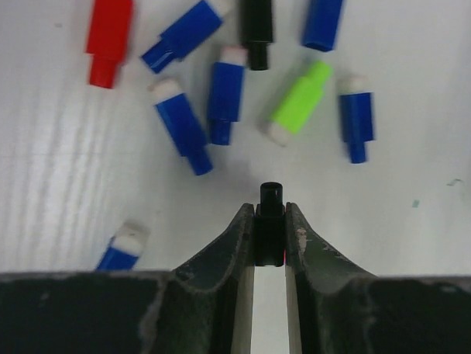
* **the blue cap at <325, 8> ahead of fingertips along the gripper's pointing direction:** 2.6 inches.
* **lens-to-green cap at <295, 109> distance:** 5.8 inches.
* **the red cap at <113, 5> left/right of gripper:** Left.
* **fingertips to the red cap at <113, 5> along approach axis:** 1.6 inches.
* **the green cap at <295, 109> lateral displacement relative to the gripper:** 0.4 inches right.
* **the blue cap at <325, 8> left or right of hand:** Right.
